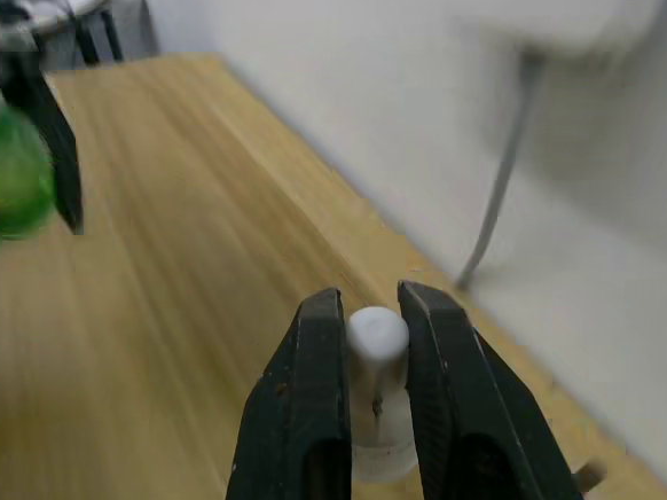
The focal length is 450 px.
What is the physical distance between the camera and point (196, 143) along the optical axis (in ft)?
1.396

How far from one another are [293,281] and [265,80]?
0.836 ft

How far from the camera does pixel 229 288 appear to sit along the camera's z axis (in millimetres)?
308

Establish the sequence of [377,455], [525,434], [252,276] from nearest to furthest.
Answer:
[525,434], [377,455], [252,276]

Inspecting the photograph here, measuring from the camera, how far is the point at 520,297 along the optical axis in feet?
0.906

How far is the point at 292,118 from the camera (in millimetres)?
446

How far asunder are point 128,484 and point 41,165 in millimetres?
157

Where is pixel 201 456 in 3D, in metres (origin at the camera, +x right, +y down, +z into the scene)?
(-0.069, 0.107, 0.231)

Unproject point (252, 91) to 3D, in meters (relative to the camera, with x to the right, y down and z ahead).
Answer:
(-0.091, -0.179, 0.504)

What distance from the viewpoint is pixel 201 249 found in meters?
0.330

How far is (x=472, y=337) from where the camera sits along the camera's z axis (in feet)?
0.247

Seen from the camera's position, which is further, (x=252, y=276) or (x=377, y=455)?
(x=252, y=276)

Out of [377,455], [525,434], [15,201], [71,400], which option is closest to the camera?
[525,434]

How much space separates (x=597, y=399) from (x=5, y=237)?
300 millimetres

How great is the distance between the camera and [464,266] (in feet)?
1.001

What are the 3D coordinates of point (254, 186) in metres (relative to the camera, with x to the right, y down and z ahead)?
(-0.068, -0.055, 0.388)

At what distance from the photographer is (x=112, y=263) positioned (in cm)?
31.3

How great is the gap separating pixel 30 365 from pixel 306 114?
292mm

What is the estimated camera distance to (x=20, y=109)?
0.574 ft

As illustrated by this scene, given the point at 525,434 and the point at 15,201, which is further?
the point at 15,201

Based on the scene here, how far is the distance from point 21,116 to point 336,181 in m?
0.273

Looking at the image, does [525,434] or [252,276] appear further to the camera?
[252,276]

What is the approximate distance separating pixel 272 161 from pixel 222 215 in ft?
0.280
